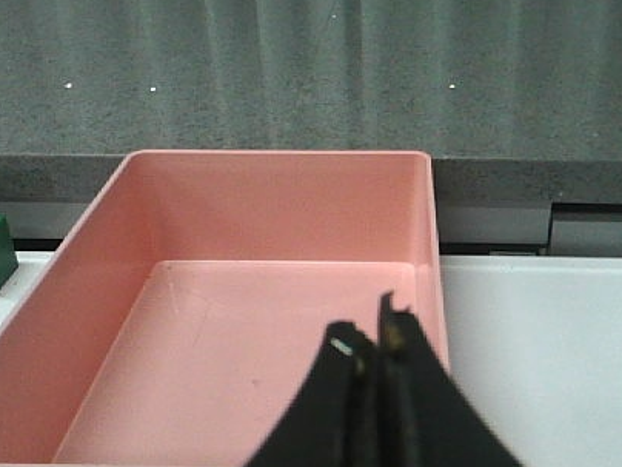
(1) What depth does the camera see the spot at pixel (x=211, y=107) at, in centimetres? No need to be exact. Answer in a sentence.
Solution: From the lens, the spot at pixel (x=211, y=107) is about 72 centimetres away.
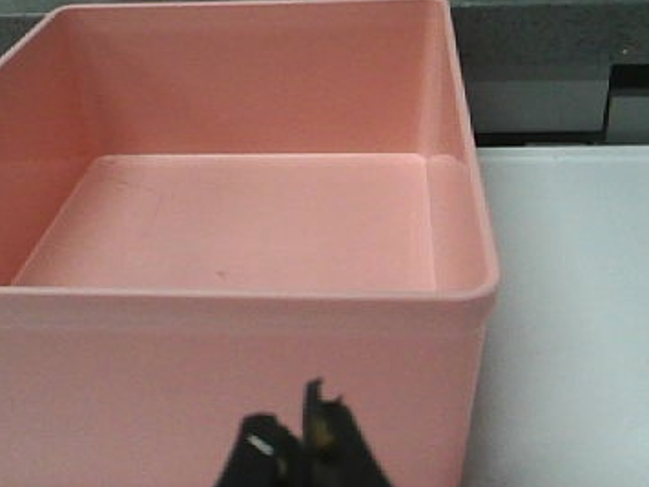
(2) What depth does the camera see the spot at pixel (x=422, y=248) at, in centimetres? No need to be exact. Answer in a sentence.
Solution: From the lens, the spot at pixel (x=422, y=248) is about 48 centimetres away.
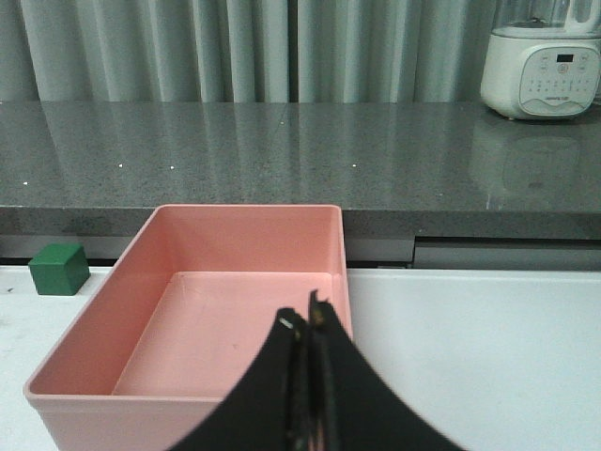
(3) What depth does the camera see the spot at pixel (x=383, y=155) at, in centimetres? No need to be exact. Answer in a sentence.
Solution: From the lens, the spot at pixel (x=383, y=155) is about 81 centimetres away.
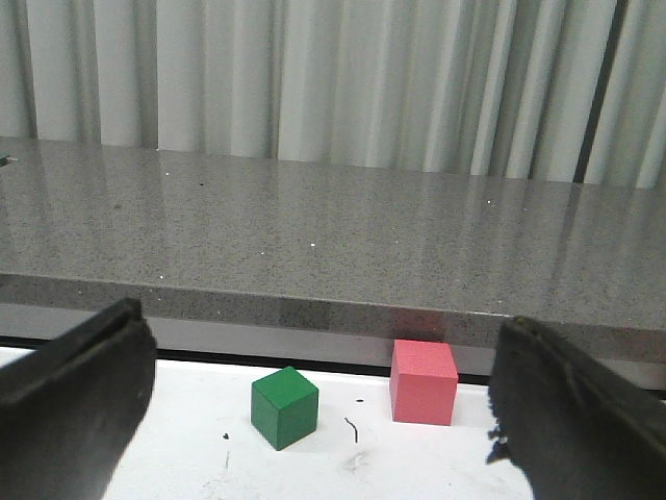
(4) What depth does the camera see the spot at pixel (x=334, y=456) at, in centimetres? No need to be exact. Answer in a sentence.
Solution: From the lens, the spot at pixel (x=334, y=456) is about 48 centimetres away.
